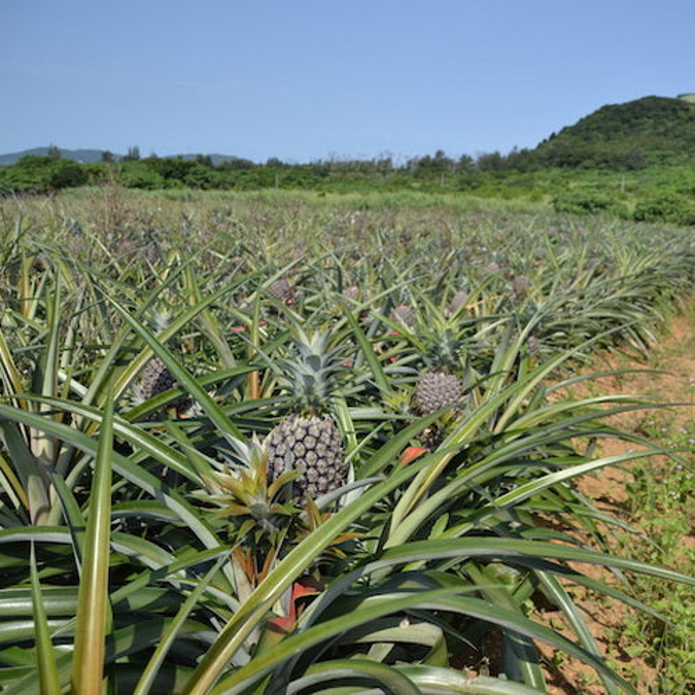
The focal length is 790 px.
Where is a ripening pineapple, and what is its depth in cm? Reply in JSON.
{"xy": [309, 423], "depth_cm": 130.4}
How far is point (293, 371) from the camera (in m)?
1.45
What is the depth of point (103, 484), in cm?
102.0
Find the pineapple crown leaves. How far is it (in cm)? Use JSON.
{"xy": [250, 495], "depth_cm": 115.7}
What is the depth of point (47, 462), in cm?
143.4
